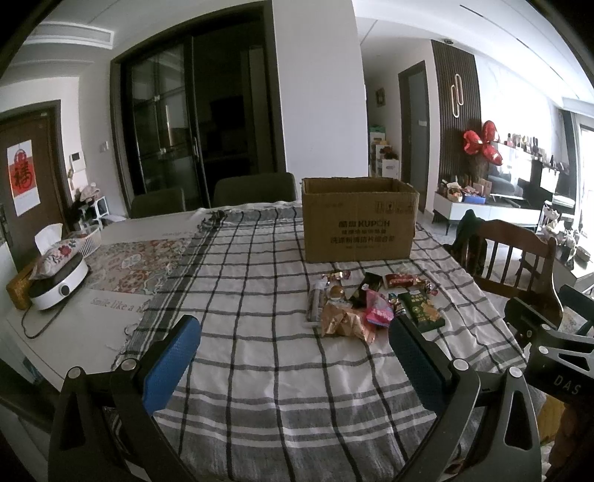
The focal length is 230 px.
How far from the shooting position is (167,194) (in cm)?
95.5

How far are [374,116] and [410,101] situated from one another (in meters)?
1.39

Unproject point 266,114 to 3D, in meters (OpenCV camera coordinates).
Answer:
(-0.211, -1.033, 1.474)

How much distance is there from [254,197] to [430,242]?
0.71 meters

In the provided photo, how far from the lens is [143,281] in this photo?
45.9 centimetres

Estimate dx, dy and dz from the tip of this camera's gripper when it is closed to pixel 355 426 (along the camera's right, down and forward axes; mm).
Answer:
(65, 150, 54)

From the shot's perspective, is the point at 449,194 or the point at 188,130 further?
the point at 449,194

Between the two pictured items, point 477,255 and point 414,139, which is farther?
point 414,139

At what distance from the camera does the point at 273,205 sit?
87.2 centimetres

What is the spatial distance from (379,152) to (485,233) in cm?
361.8

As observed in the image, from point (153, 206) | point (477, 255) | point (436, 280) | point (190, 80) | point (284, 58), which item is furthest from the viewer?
point (190, 80)

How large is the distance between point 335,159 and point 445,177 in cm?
164.5

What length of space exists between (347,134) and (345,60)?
579 millimetres

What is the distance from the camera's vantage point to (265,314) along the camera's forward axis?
357mm

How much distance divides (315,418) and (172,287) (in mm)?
381

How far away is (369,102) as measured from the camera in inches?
147.81

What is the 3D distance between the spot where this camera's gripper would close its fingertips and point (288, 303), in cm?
25.1

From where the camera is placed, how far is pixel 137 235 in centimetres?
76.0

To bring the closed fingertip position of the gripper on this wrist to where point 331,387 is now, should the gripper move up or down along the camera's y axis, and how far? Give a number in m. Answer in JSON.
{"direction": "down", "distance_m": 0.124}

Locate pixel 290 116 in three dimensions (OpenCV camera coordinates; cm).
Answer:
(-2.3, -93.4, 137.1)

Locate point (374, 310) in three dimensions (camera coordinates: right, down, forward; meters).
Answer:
(0.111, 0.081, 0.295)

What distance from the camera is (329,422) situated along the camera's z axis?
7.59 inches

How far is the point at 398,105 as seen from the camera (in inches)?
112.53

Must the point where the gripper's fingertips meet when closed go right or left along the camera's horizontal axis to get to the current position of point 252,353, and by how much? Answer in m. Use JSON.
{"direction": "left", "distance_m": 0.057}

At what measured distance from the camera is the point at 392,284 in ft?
1.24

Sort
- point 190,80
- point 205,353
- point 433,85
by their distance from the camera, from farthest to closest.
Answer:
point 433,85, point 190,80, point 205,353
